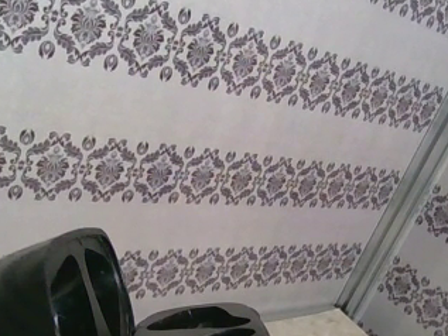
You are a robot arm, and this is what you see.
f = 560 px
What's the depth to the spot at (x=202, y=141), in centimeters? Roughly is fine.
It's roughly 61 cm from the lens.
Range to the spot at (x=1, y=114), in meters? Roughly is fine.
I'd say 0.47 m.
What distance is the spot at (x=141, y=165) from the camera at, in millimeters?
That's 575 mm.
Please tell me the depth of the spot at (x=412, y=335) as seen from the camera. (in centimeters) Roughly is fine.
I'd estimate 87 cm.
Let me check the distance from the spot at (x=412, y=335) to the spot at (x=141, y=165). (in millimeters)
About 552 mm.
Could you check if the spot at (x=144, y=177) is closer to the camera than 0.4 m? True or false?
False
